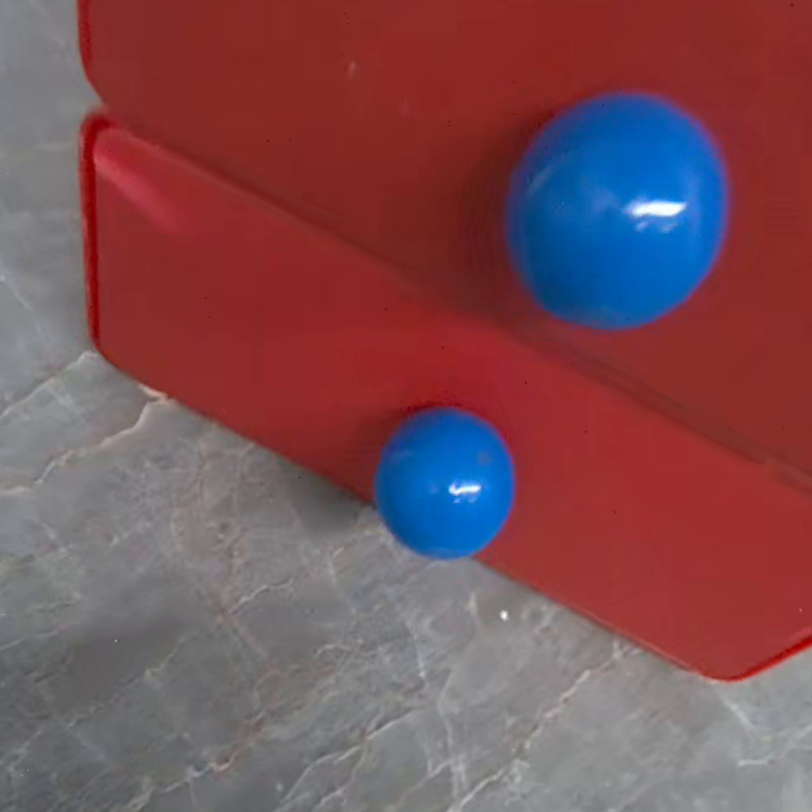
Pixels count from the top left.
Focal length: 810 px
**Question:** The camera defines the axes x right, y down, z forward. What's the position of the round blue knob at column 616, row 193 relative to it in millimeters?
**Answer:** (32, -28, 107)

